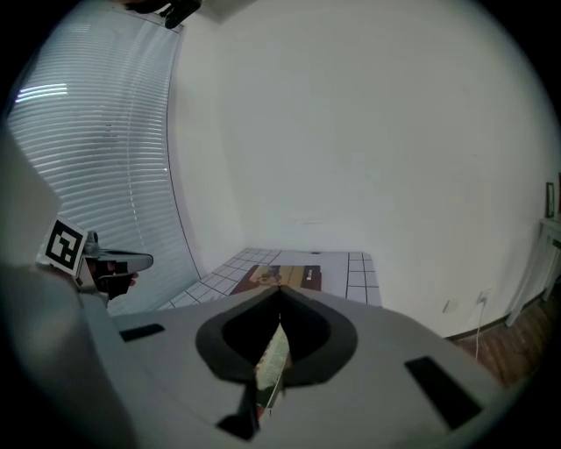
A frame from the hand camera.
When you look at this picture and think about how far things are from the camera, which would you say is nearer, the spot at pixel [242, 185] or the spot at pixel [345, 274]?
the spot at pixel [345, 274]

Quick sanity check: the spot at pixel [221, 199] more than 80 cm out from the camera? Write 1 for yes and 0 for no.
0

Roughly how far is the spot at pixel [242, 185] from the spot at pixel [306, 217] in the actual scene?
35 cm

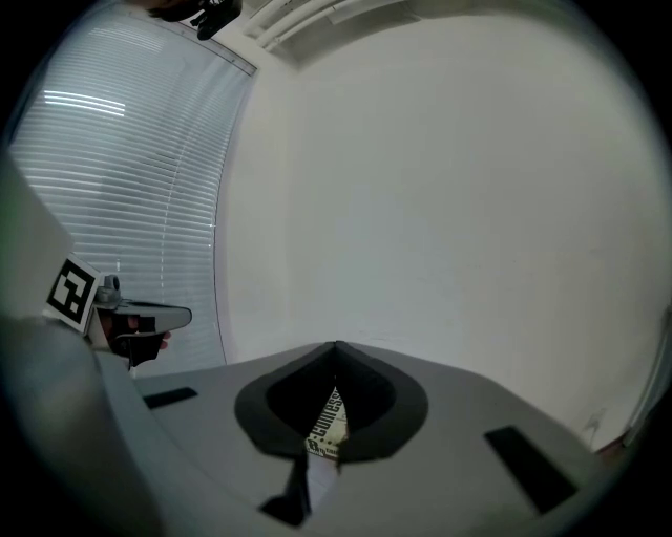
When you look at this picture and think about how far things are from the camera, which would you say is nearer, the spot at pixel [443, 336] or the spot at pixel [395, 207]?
the spot at pixel [443, 336]

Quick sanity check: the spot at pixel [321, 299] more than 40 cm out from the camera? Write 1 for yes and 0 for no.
1

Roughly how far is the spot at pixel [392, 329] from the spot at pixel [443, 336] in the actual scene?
15 cm

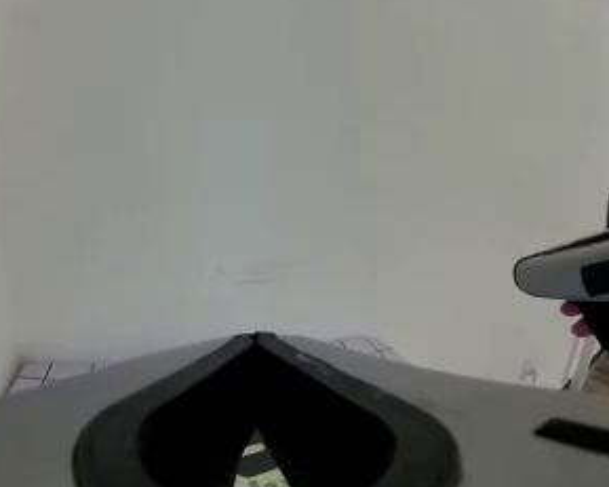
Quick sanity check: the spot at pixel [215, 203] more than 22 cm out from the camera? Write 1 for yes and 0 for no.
1

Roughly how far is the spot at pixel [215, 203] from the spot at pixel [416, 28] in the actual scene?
50 cm

